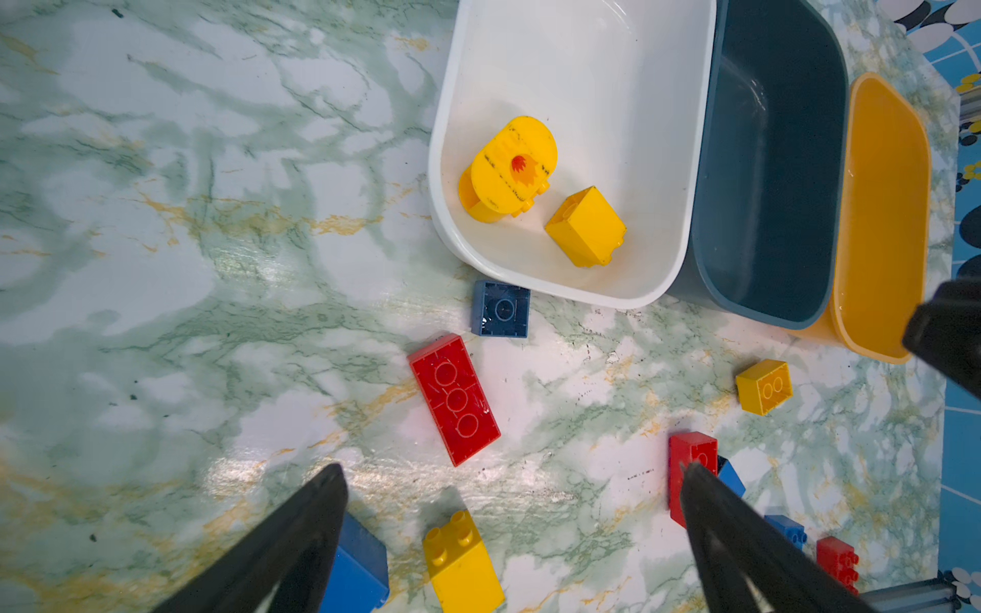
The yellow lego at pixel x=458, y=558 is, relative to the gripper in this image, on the left.
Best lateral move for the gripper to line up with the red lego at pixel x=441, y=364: left.
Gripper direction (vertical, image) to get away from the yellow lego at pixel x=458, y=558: up.
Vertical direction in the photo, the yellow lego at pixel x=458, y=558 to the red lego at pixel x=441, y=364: up.
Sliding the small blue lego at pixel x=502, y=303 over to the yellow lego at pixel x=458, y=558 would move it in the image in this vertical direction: down.
